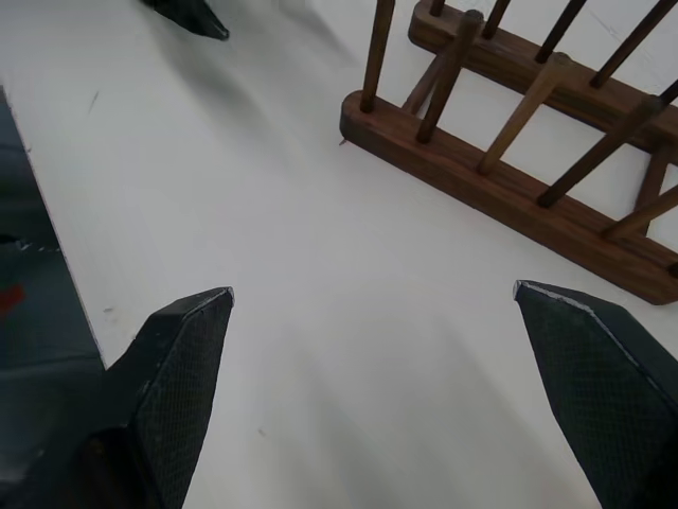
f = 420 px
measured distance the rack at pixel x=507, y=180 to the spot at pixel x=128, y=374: 8.5 in
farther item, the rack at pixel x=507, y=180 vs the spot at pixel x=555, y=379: the rack at pixel x=507, y=180
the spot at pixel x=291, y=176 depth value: 9.4 in
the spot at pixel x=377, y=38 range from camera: 8.1 in
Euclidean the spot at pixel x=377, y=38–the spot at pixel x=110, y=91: 6.5 in
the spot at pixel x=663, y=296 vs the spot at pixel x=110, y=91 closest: the spot at pixel x=663, y=296
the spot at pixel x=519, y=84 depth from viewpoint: 11.4 in
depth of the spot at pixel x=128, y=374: 2.5 in
